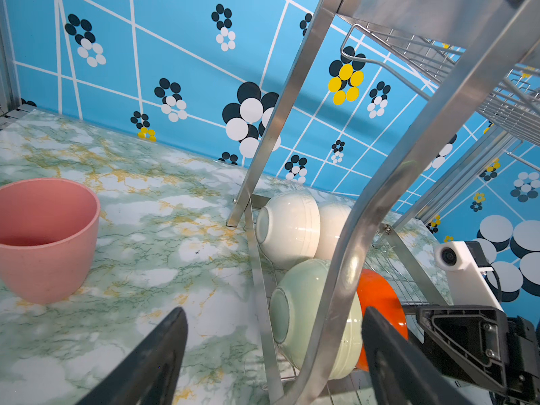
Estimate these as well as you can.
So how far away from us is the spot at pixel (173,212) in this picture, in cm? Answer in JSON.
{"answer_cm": 39.5}
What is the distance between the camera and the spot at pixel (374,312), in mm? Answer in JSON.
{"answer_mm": 90}
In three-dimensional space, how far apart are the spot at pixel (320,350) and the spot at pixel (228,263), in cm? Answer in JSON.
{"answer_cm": 23.6}
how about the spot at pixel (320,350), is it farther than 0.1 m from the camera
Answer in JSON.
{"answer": true}
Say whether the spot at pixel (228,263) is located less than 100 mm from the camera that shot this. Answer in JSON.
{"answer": false}
